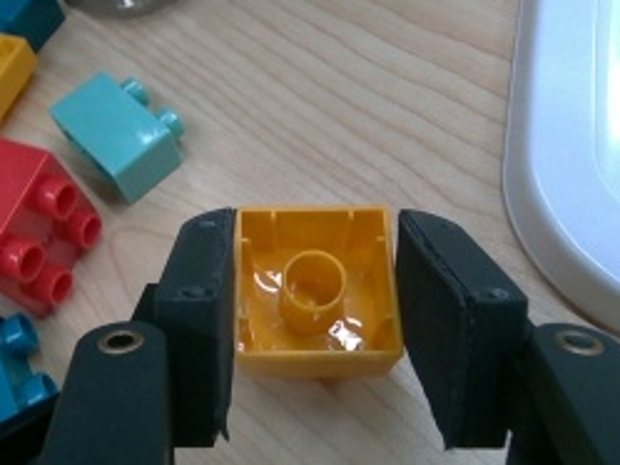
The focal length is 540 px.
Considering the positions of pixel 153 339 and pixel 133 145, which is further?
pixel 133 145

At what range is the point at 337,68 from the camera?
0.539 ft

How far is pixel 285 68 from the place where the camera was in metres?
0.165

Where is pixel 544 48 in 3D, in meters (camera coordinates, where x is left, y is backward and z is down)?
(-0.064, -0.153, -0.051)

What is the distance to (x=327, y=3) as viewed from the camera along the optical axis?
0.177 metres

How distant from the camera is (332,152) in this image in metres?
0.151

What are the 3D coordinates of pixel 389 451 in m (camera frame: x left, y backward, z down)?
(-0.017, -0.118, 0.047)

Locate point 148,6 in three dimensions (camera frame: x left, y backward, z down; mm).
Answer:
(52, -168, -72)

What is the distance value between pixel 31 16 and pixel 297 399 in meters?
0.142

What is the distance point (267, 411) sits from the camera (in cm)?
12.1

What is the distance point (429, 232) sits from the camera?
9.1cm

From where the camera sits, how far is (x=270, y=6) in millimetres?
177

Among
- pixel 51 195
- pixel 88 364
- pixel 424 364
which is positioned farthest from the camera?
pixel 51 195

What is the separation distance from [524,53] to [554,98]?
0.84 inches

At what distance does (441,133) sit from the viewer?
153 mm

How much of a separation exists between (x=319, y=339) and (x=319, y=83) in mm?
91

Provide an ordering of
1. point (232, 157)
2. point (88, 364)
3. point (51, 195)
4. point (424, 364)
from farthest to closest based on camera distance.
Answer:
1. point (232, 157)
2. point (51, 195)
3. point (424, 364)
4. point (88, 364)

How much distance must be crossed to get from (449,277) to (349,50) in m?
0.109

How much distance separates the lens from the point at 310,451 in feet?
0.386

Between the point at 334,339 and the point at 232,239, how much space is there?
1.00 inches

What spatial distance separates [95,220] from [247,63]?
69 mm

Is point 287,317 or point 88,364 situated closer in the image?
point 88,364

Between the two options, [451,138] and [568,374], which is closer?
[568,374]
